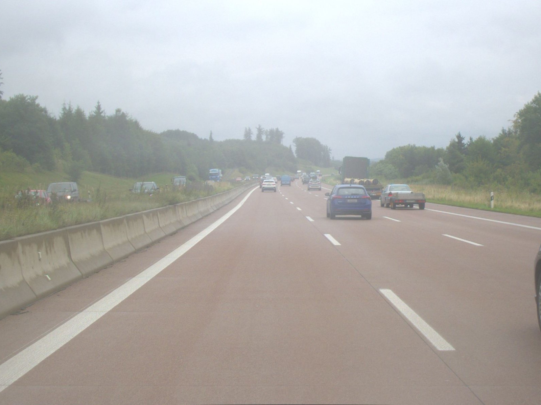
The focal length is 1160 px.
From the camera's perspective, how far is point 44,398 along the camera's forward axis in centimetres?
832

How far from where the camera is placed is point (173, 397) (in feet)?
27.1

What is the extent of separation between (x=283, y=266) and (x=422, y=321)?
8092 mm

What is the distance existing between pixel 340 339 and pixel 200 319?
2232mm

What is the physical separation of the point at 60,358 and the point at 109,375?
3.27 ft

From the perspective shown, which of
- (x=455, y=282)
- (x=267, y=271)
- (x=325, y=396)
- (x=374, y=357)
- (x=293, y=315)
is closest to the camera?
(x=325, y=396)

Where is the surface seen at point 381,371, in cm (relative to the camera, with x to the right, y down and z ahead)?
(91, 139, 953)

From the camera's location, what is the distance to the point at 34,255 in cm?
1495

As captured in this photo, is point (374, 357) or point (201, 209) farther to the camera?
point (201, 209)

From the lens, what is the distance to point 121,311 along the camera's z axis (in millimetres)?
13856

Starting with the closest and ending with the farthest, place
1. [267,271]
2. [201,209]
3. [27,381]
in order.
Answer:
[27,381] → [267,271] → [201,209]

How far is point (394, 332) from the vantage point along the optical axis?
12.0 meters

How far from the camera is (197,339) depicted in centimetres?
1130

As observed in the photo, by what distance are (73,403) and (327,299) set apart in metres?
7.50

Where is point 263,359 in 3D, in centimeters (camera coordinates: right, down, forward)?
(-6, 136, 1007)

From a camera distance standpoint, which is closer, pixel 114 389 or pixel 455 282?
pixel 114 389

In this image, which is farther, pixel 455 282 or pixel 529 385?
pixel 455 282

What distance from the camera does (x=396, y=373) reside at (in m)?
9.31

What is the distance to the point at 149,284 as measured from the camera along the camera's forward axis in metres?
17.5

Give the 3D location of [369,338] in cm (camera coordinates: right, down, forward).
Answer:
(99, 135, 1155)

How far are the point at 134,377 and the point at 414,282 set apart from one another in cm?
946

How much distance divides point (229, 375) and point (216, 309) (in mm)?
4719

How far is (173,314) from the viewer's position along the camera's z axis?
13.5 meters
